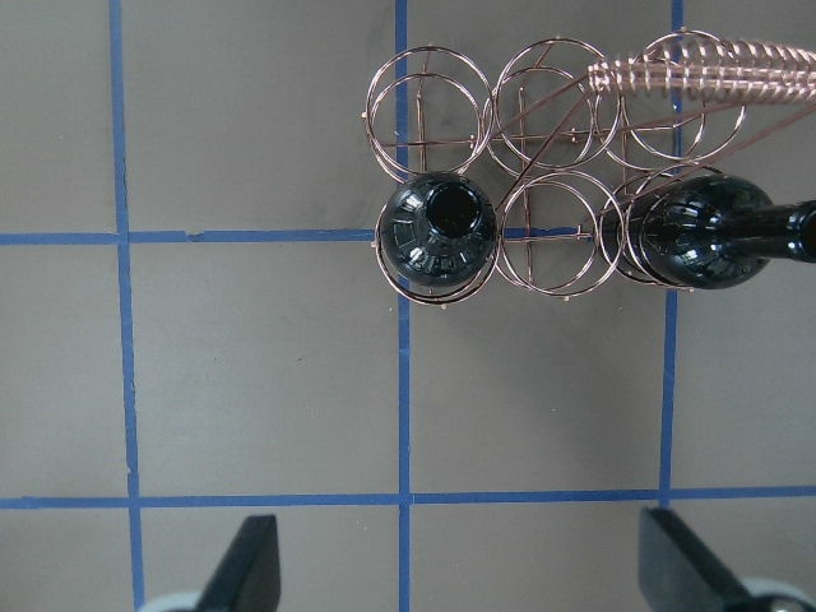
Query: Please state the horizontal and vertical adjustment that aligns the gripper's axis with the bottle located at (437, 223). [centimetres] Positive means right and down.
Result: (0, -9)
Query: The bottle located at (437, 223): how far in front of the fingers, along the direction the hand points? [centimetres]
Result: 11
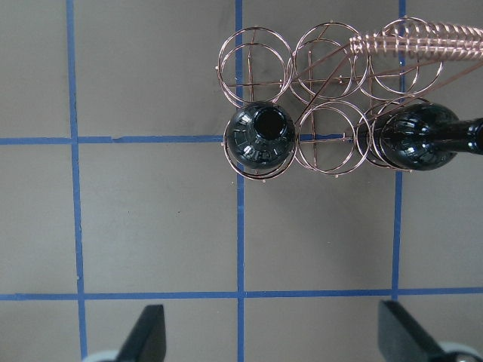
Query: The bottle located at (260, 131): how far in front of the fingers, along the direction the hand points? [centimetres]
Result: 11
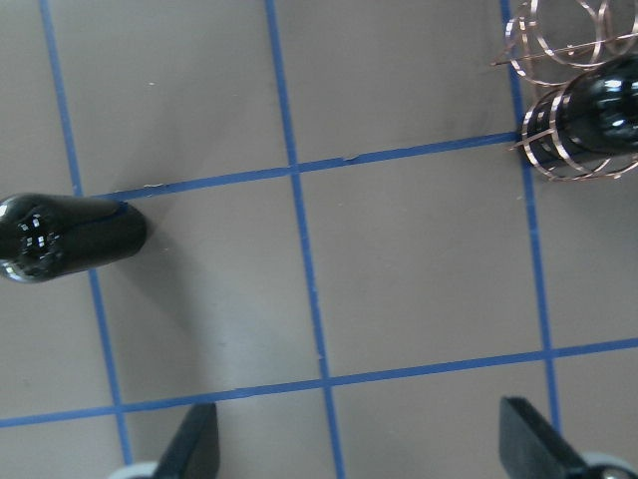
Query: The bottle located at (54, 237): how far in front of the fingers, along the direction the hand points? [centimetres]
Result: 20
